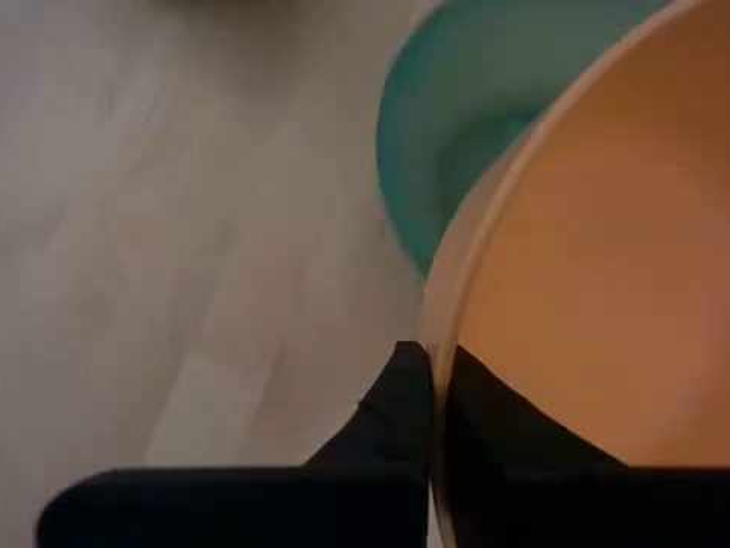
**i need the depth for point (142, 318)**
25.4 cm from the camera.

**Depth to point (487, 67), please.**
Around 26.8 cm.

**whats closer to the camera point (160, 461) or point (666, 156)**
Point (666, 156) is nearer.

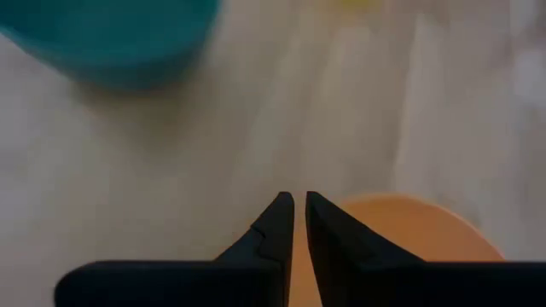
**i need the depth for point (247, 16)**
28.4 cm from the camera.

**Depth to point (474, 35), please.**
Around 34.5 cm.

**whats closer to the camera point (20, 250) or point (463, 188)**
Point (20, 250) is nearer.

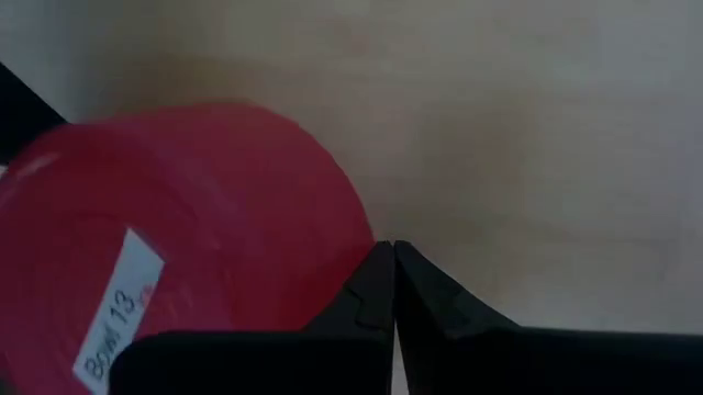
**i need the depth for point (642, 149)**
9.0 cm from the camera.

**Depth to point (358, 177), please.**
Around 11.3 cm.

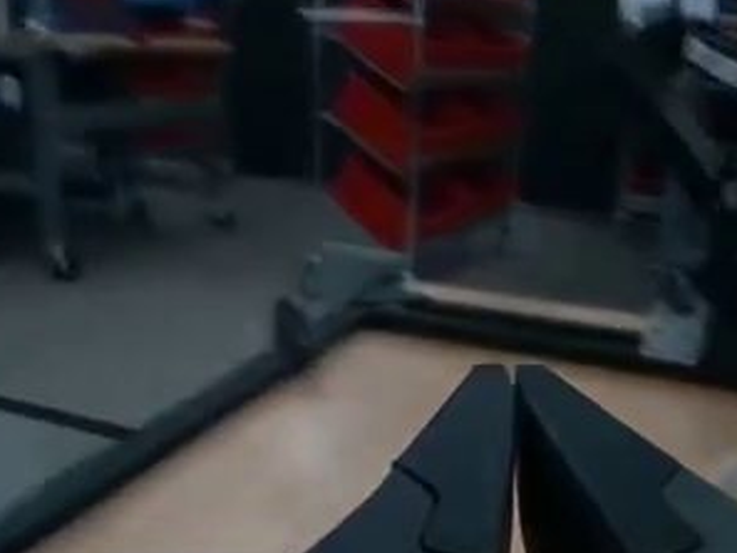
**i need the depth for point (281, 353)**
75.1 cm from the camera.

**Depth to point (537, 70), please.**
Around 370.9 cm.

